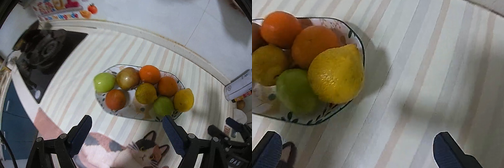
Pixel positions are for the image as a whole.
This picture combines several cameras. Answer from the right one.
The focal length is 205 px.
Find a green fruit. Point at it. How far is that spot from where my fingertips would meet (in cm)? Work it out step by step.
Where the fingertips would meet: pixel (358, 134), depth ≈ 12.9 cm
Green fruit: pixel (296, 92), depth ≈ 23.5 cm
Forward = object depth - fingertip depth = 23.5 - 12.9 = 10.6 cm
Right of the fingertips ≈ -7.2 cm
Down from the fingertips ≈ -1.9 cm
Total distance = sqrt(forward^2 + right^2 + down^2) = sqrt(10.6^2 + (-7.2)^2 + (-1.9)^2) = 13.0 cm
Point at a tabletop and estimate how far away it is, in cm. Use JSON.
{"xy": [424, 84], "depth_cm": 26.8}
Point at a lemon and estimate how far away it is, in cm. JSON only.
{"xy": [337, 74], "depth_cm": 20.8}
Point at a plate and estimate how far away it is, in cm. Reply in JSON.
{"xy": [355, 38], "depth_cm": 27.5}
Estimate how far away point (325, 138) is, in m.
0.27
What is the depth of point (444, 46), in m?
0.28
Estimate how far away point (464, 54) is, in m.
0.27
